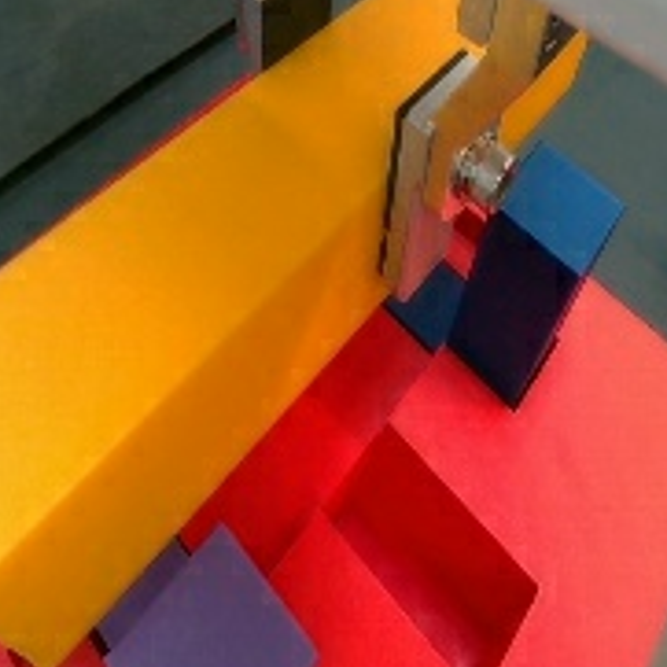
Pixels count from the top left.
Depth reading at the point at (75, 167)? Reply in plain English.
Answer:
It's about 309 millimeters away.
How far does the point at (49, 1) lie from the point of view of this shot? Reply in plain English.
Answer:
298 millimeters.
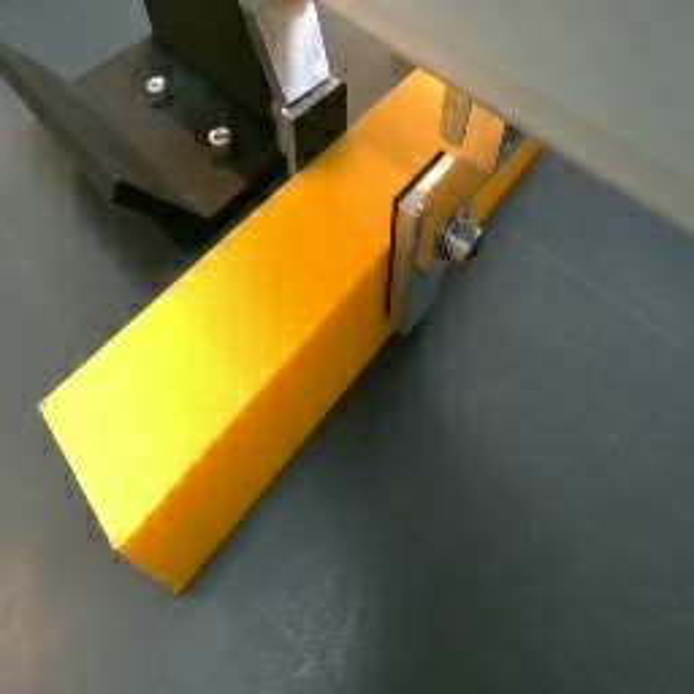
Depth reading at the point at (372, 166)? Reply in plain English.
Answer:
It's about 133 millimeters away.
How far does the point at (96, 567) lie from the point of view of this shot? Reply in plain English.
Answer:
121 millimeters.
